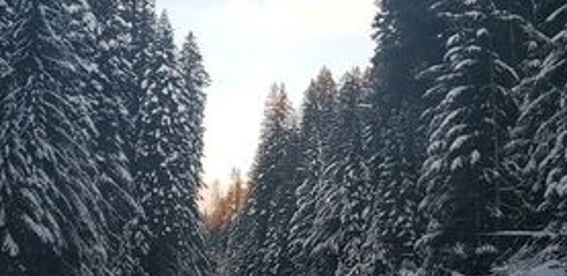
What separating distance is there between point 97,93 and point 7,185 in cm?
1235

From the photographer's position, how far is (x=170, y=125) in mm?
41250

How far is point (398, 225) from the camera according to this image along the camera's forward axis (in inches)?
1338

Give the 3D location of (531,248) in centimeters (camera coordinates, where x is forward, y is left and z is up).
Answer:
(2120, -730, -329)

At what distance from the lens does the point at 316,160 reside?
197ft

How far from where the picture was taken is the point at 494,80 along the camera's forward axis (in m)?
22.2

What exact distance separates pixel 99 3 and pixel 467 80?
65.8ft

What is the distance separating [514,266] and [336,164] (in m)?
29.3

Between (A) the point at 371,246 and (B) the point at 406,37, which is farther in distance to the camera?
(A) the point at 371,246

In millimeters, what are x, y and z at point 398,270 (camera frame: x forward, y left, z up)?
(33943, -5461, -6392)

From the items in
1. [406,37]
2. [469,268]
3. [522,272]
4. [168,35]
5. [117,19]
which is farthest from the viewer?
[168,35]

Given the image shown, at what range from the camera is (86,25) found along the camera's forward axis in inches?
1250

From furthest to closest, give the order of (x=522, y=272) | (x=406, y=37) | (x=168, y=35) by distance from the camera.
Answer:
(x=168, y=35), (x=406, y=37), (x=522, y=272)

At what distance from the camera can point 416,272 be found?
2894cm

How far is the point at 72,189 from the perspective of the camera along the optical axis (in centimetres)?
2562

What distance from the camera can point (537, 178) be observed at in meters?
18.7

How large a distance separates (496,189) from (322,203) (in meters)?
29.3

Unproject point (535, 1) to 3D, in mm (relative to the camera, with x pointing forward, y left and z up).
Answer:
(23940, -8144, 4407)

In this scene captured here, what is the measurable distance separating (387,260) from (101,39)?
58.8ft

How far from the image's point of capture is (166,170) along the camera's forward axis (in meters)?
41.4

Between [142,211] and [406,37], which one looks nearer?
[406,37]

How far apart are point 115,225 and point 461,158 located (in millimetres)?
19988
